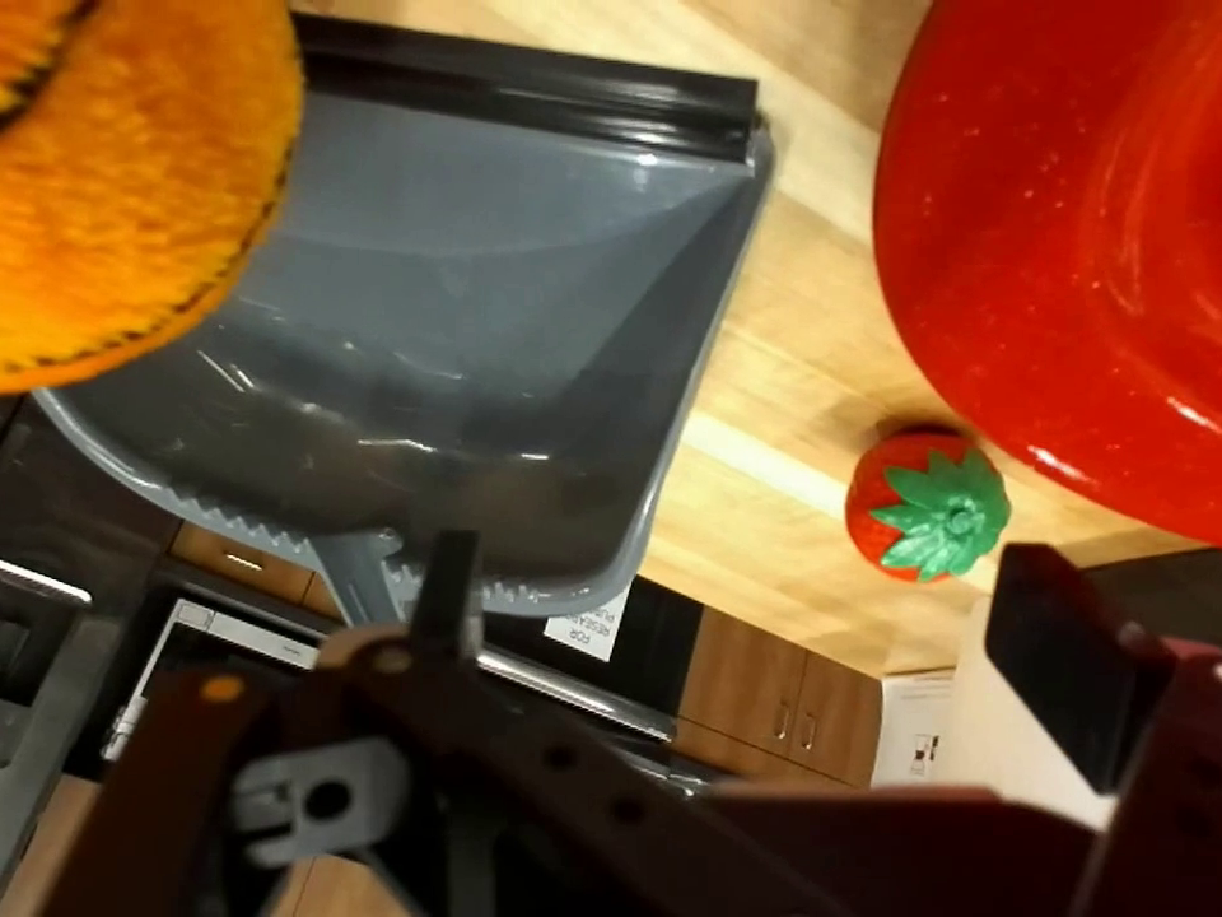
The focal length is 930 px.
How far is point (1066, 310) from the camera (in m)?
0.185
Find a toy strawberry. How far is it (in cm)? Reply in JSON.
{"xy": [928, 510], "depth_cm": 25.6}
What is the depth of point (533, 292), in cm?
26.4
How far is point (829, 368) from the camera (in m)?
0.260
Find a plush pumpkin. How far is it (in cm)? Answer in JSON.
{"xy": [31, 191], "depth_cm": 12.7}
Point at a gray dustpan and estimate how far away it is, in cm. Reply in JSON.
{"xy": [462, 331], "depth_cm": 30.2}
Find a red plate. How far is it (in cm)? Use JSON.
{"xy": [973, 256], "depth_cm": 17.4}
